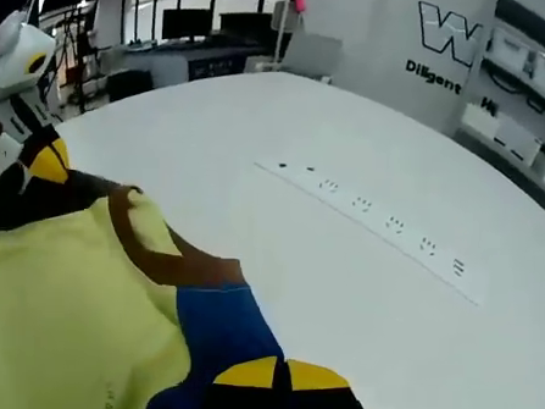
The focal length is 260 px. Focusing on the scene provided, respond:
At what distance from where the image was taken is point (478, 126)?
4.158 feet

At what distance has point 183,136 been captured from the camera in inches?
13.77

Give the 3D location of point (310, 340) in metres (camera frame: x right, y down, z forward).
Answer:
(0.024, 0.084, 0.144)

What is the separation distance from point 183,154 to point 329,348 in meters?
0.271

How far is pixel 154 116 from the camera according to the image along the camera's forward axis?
0.415 metres

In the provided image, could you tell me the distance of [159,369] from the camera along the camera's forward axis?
0.105m

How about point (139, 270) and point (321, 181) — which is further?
point (321, 181)

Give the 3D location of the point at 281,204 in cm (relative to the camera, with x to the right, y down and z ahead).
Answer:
(0.8, 0.0, 24.8)

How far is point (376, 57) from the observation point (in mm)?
1963

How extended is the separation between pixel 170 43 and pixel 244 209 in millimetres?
2671

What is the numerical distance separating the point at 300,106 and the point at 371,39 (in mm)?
2021

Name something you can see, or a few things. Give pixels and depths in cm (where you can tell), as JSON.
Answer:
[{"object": "dark sleeve", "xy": [15, 198]}, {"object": "white socket strip", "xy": [368, 210], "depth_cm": 26.1}, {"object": "blue sleeve", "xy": [224, 325], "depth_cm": 12.2}]

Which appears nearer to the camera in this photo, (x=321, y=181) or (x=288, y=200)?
(x=288, y=200)

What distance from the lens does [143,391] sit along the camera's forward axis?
93mm

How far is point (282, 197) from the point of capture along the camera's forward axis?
25.8cm

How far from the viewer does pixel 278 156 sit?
32.6 centimetres

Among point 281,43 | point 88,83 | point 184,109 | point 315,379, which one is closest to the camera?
point 315,379

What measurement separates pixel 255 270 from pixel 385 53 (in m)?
2.469
